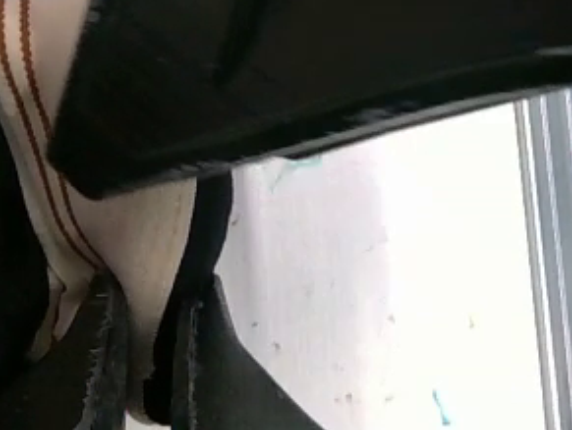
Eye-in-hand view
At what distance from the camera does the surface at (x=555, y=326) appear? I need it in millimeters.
Roughly 338 mm from the viewpoint.
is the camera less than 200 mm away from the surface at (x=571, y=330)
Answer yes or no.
No.
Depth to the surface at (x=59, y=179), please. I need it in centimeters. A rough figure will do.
It's roughly 13 cm from the lens.
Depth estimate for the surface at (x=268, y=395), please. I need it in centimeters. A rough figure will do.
About 9 cm.
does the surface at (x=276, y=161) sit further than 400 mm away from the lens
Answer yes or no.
No.
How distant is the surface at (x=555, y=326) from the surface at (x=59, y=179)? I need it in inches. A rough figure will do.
Estimated: 10 in.
